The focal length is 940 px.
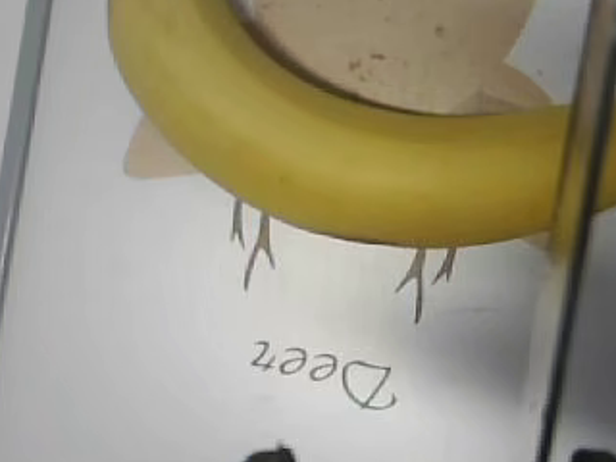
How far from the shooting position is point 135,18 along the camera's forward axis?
27.3 centimetres

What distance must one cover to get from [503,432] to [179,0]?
0.505 ft

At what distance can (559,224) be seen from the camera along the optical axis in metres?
0.254

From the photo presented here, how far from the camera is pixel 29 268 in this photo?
1.007 feet

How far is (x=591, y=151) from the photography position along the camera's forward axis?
243 millimetres

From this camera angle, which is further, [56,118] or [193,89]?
[56,118]

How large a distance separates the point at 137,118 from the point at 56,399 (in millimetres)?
91

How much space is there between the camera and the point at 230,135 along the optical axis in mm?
262

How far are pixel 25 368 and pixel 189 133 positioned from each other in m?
0.097

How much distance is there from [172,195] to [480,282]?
9.8cm

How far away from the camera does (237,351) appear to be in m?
0.292

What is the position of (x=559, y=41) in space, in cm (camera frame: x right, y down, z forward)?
(7.2, -5.5, 27.0)

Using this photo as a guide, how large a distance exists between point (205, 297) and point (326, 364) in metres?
0.043

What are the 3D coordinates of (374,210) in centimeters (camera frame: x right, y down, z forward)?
(1.8, -0.5, 25.5)

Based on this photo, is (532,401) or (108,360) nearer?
(532,401)

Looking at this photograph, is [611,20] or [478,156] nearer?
[478,156]

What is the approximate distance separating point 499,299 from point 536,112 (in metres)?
0.057

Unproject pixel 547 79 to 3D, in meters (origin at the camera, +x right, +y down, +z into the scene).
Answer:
(0.069, -0.044, 0.271)

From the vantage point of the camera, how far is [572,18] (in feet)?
0.885

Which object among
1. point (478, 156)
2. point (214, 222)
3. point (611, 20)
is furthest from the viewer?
point (214, 222)

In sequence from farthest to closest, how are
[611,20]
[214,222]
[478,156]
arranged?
[214,222]
[611,20]
[478,156]

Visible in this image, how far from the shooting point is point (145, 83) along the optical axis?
27.3 cm

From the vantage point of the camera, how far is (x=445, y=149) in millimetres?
249
